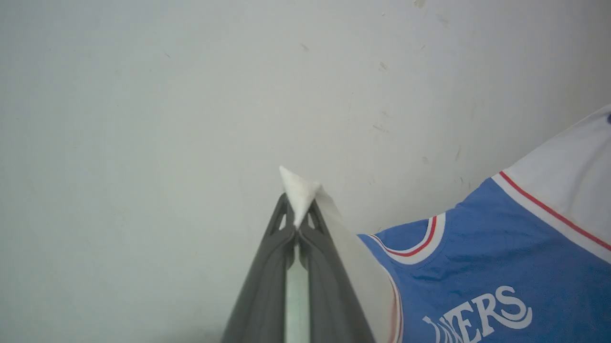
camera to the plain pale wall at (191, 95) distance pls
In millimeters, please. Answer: 352 millimeters
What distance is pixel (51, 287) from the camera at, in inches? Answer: 16.9 inches
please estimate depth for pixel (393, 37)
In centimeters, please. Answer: 34.7 centimeters
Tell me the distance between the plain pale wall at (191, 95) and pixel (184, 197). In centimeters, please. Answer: 17.0 centimeters
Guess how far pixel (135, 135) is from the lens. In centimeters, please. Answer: 36.2 centimeters
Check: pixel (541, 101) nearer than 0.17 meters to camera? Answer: No
